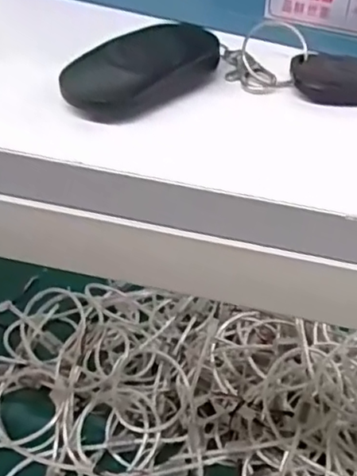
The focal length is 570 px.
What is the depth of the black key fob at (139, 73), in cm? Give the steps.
Endpoints: (68, 103), (216, 36)
Actual size ≈ 5.9 cm
Apparent size = √((216 − 68)² + (103 − 36)²) = 162 px
Depth = focal length × actual size / apparent size = 570 × 5.9 / 162 = 20.8 cm
